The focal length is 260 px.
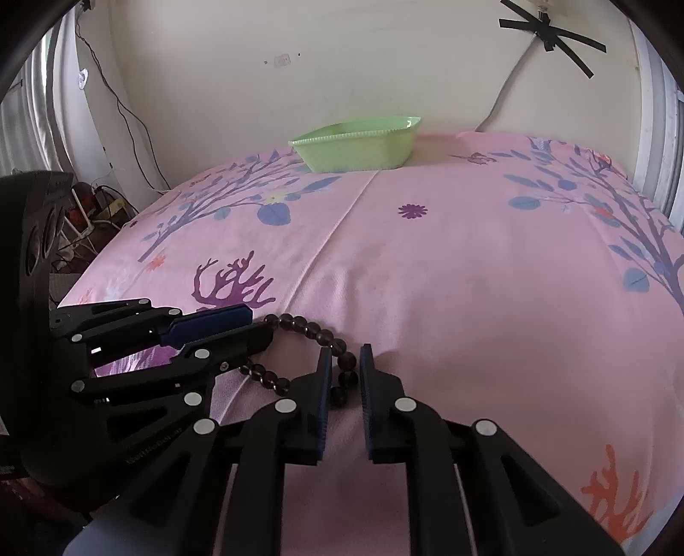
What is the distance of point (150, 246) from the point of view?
1.035ft

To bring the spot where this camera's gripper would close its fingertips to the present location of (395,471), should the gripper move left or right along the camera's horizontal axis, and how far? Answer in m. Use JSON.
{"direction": "right", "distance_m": 0.020}

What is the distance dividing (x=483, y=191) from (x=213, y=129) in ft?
2.078

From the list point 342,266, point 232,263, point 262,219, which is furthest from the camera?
point 262,219

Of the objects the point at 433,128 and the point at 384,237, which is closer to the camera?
the point at 384,237

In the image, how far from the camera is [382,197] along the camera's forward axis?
24.3cm

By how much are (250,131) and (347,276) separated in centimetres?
53.9

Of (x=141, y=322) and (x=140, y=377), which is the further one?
(x=141, y=322)

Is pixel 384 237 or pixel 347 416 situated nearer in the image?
pixel 347 416

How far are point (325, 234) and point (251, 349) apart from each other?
0.382 ft

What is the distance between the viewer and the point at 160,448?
0.188ft

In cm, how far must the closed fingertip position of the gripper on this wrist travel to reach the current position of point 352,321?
2.6

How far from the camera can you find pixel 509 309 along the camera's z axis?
0.409ft

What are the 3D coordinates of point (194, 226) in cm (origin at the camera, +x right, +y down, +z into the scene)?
(-20.3, -9.0, 31.0)

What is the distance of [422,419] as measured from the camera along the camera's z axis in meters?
0.070

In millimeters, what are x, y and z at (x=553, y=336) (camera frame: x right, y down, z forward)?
(112, 24, 105)

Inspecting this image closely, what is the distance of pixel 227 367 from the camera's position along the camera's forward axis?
4.53 inches

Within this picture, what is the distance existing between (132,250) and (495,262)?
0.489 m

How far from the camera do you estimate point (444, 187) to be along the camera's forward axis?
0.786 ft

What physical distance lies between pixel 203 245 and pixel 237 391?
196 mm

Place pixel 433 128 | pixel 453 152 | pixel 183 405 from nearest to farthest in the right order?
pixel 183 405 → pixel 453 152 → pixel 433 128

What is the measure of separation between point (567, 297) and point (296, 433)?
163 mm

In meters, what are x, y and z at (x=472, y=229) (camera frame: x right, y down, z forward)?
(0.098, -0.048, 0.180)

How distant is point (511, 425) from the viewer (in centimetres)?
8.5

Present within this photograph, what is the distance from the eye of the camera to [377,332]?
0.444 feet

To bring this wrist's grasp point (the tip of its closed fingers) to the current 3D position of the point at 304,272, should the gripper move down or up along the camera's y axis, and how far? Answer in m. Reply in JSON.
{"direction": "up", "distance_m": 0.051}

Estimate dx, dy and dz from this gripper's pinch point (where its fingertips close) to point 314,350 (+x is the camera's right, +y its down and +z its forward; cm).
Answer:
(-1.6, -0.6, 0.7)
